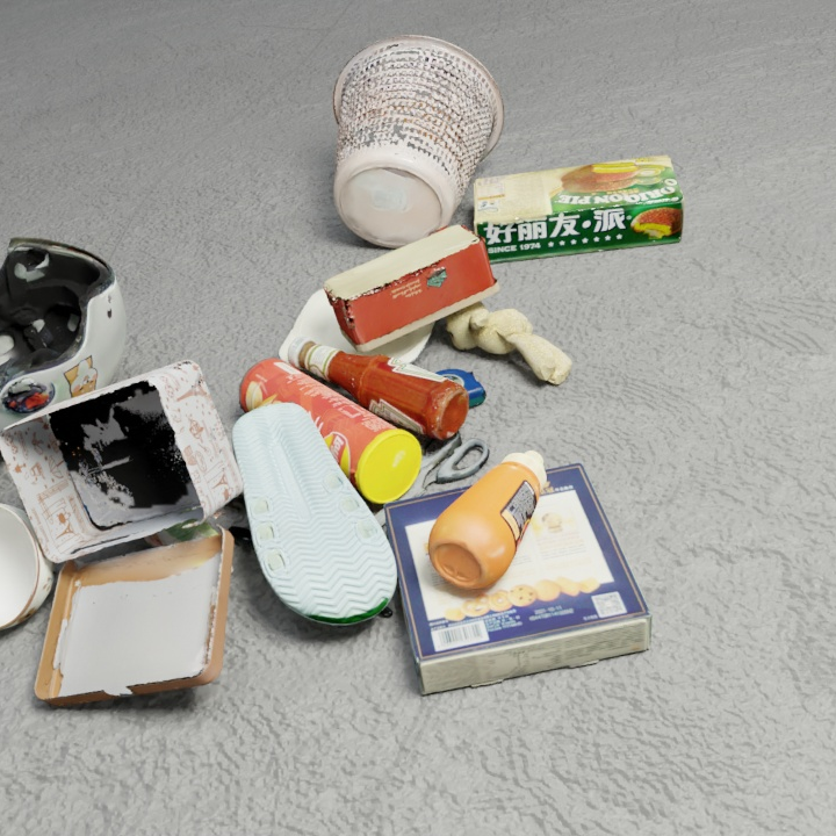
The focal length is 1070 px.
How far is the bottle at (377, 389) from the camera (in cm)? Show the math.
Endpoints: (286, 354), (466, 417)
Actual span ~ 19.1 cm
Span in pixels = sqrt((466 - 286)**2 + (417 - 354)**2) = 191 px
Distance = focal length * actual span / span in pixels = 1070 * 19.1 / 191 = 107.0 cm
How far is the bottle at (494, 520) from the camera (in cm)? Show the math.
Endpoints: (529, 451), (460, 589)
Actual span ~ 12.5 cm
Span in pixels = sqrt((529 - 460)**2 + (589 - 451)**2) = 154 px
Distance = focal length * actual span / span in pixels = 1070 * 12.5 / 154 = 86.9 cm
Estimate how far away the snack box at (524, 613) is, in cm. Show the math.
Endpoints: (404, 622), (632, 573)
Actual span ~ 19.1 cm
Span in pixels = sqrt((632 - 404)**2 + (622 - 573)**2) = 233 px
Distance = focal length * actual span / span in pixels = 1070 * 19.1 / 233 = 87.7 cm
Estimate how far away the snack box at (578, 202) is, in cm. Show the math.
Endpoints: (473, 220), (682, 197)
Actual span ~ 25.4 cm
Span in pixels = sqrt((682 - 473)**2 + (220 - 197)**2) = 210 px
Distance = focal length * actual span / span in pixels = 1070 * 25.4 / 210 = 129.4 cm
